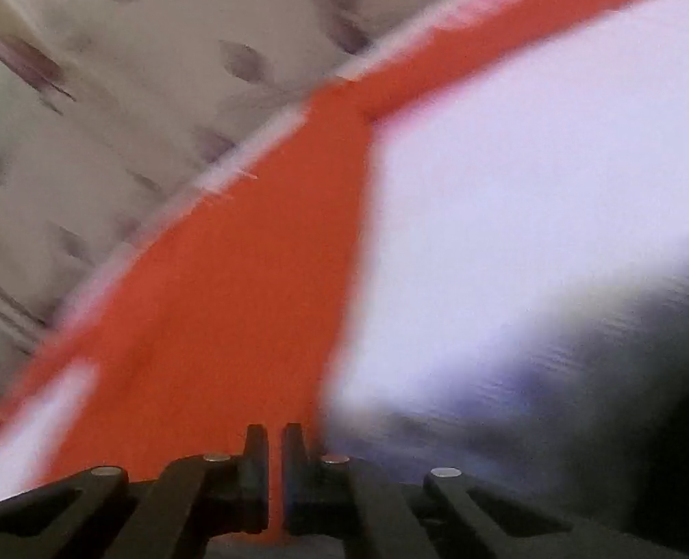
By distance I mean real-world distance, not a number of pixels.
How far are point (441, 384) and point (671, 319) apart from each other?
8.5 cm

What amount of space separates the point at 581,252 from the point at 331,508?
0.448ft

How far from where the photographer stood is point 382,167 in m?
0.348

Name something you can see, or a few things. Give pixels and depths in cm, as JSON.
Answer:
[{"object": "white cloth", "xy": [586, 200], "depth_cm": 19.1}]

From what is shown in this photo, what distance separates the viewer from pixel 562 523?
7.0cm

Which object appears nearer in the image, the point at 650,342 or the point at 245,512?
the point at 245,512

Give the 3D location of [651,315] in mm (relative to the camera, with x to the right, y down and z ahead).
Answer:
(99, 9, 141)

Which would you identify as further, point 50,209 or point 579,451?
point 50,209

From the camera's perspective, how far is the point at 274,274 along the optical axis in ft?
1.050

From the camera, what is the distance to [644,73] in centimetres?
21.9

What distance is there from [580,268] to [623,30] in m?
0.202

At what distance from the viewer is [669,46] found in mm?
218

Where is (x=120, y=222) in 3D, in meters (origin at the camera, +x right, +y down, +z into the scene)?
(-0.412, -0.111, 0.878)

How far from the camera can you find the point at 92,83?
0.703m

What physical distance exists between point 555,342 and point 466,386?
1.37 inches

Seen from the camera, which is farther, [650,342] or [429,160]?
[429,160]

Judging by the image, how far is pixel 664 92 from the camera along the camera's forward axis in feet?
0.653

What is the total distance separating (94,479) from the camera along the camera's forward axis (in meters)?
0.078
